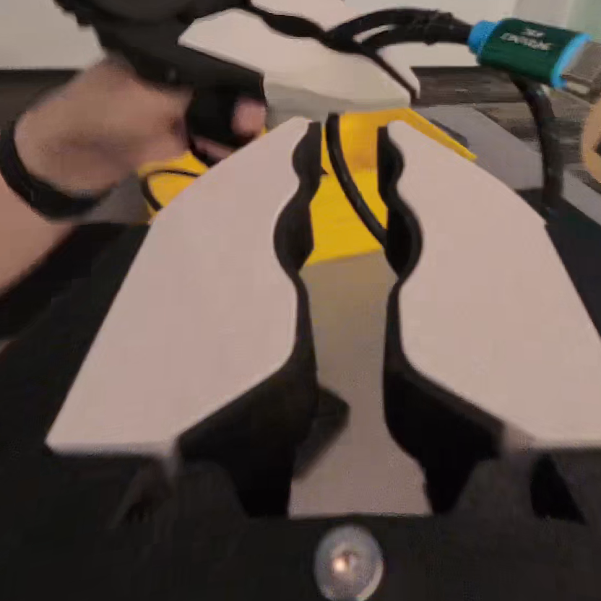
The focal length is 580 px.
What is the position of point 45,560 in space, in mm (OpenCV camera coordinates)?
(-23, 22, 64)

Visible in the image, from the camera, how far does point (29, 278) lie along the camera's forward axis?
499 millimetres

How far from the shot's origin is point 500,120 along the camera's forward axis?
2.89 meters

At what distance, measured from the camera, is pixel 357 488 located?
15.79 inches

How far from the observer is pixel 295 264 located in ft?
0.35

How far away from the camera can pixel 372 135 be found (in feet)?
2.24

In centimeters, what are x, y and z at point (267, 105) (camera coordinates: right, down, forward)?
(-1.3, -8.2, 23.1)

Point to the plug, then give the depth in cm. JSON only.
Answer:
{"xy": [534, 48], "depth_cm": 14.6}

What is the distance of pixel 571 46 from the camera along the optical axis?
0.462ft

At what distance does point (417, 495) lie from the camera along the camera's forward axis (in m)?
0.40

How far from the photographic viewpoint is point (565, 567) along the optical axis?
5.5 centimetres

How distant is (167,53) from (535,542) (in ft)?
0.68
